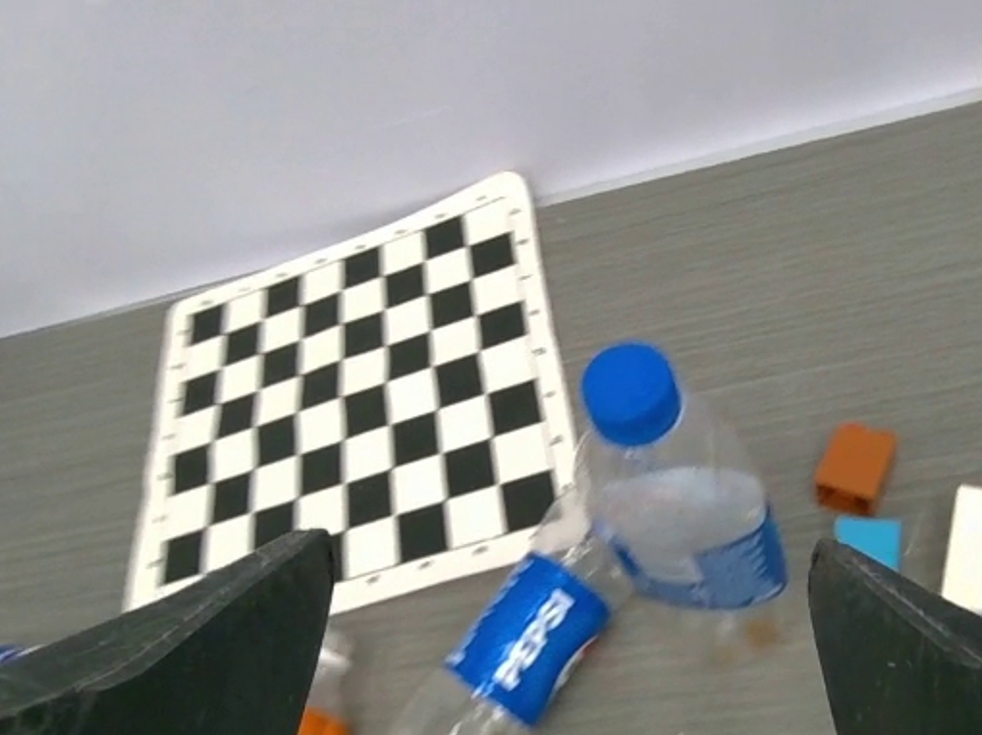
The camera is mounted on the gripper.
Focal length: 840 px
Which direction, left or right as seen by the camera, moves the blue bottle cap at 629,390 horizontally farther from the orange block at 851,473?
=> left
In a horizontally flipped copy of this photo, which side would the blue bottle cap at 629,390 be on compared with the orange block at 851,473, right or left?
=> right
A shout from the camera bounces off each object. Which of the orange block at 851,473 or the blue bottle cap at 629,390 sends its echo back quicker?
=> the blue bottle cap
